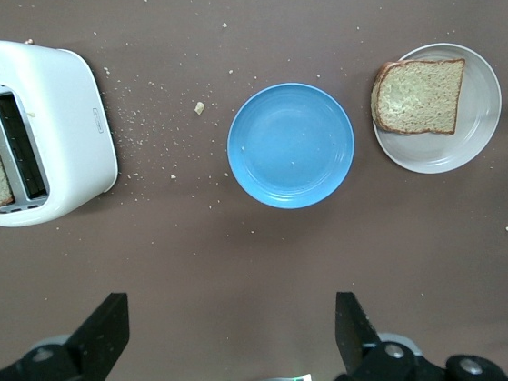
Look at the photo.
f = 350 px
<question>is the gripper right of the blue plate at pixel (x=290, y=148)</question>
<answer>Nope.</answer>
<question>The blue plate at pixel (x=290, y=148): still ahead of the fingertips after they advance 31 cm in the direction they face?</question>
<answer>Yep.</answer>
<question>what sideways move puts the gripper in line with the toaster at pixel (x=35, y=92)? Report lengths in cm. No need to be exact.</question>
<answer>Around 24 cm to the left.</answer>
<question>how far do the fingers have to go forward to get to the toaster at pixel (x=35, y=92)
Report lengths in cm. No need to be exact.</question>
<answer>25 cm.</answer>
